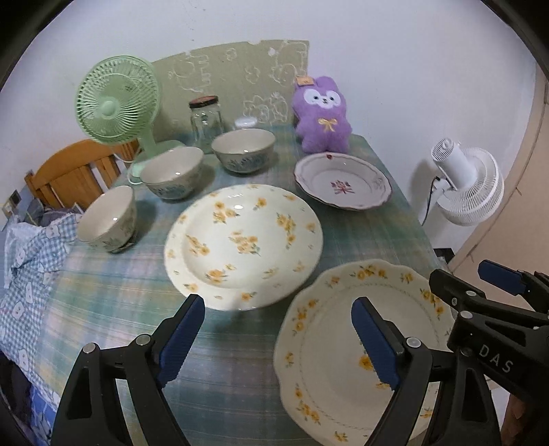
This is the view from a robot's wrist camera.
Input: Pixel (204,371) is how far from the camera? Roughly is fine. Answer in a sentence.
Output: I'd say 0.18 metres.
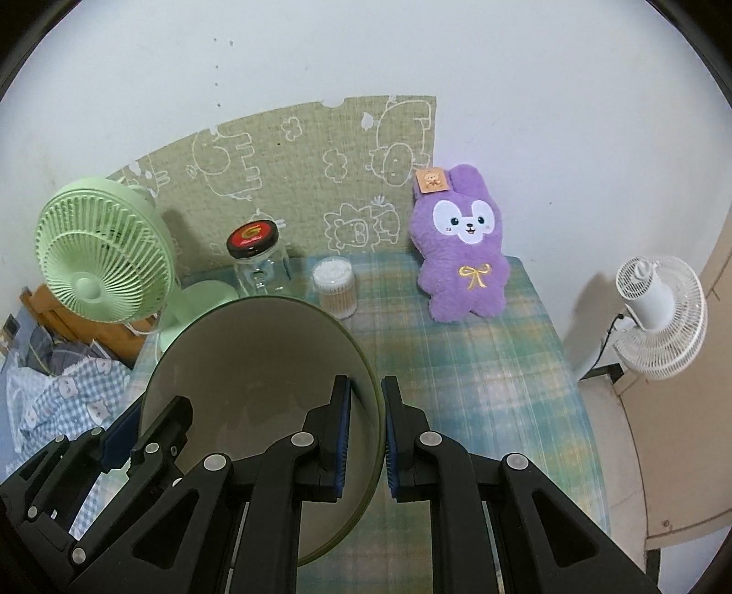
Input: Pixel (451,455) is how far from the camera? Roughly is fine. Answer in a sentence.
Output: I'd say 0.07 metres.
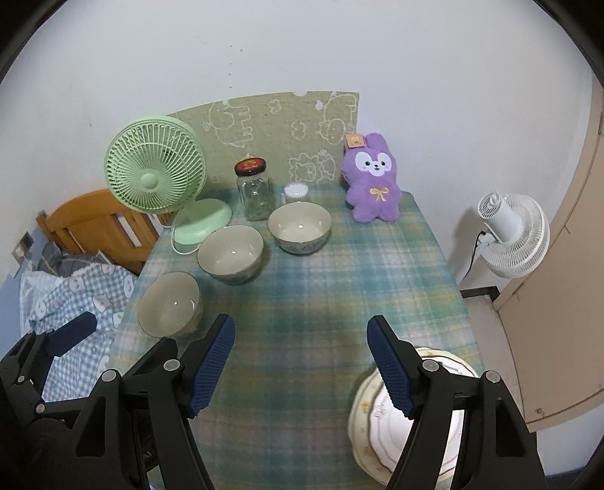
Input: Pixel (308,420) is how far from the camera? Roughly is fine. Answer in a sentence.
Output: I'd say 0.27 metres.
